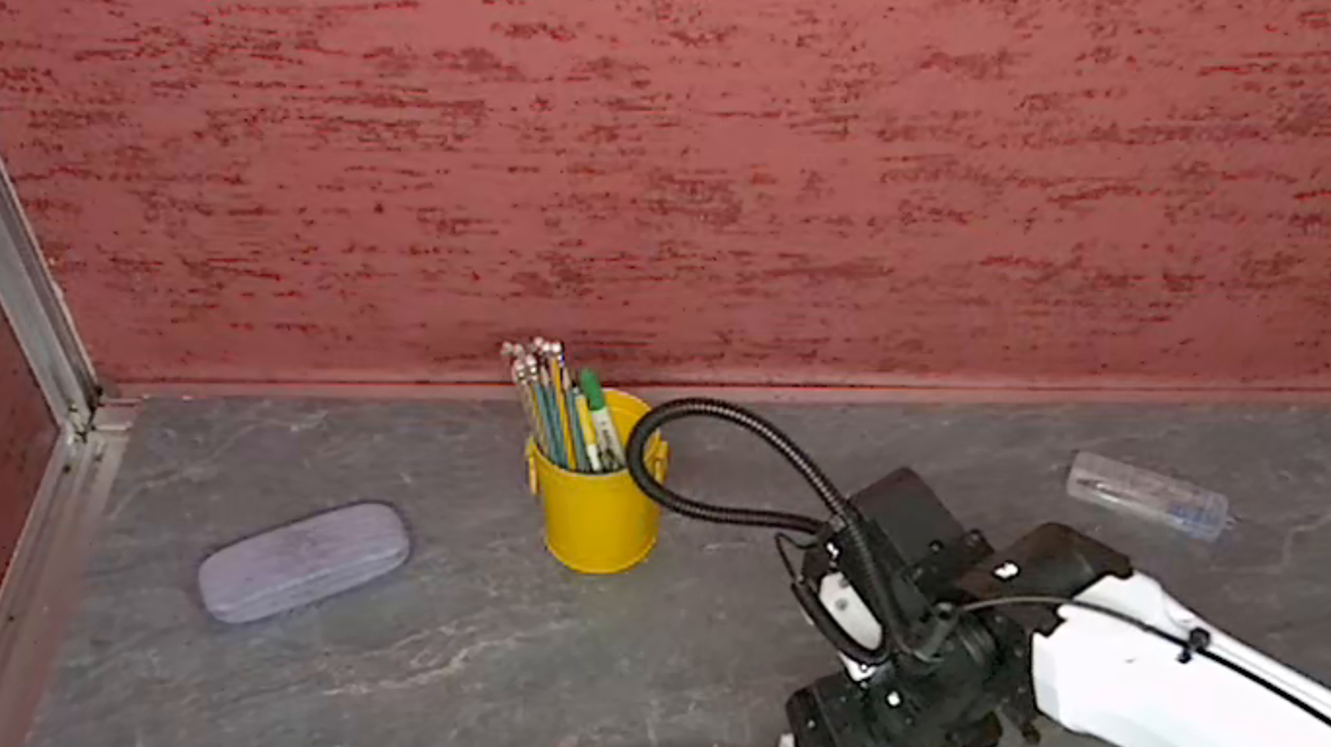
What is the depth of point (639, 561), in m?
1.12
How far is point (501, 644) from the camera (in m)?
1.07
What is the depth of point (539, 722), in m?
1.03
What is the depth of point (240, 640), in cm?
107.2
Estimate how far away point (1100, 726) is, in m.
0.61
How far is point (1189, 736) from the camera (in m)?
0.57
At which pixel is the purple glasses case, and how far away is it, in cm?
(298, 559), 107.4 cm
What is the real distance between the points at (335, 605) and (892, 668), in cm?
50.4
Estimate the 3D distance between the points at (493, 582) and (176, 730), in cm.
25.7
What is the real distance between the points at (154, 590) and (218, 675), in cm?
10.3
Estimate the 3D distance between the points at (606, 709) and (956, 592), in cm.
44.2
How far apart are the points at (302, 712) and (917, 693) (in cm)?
50.0
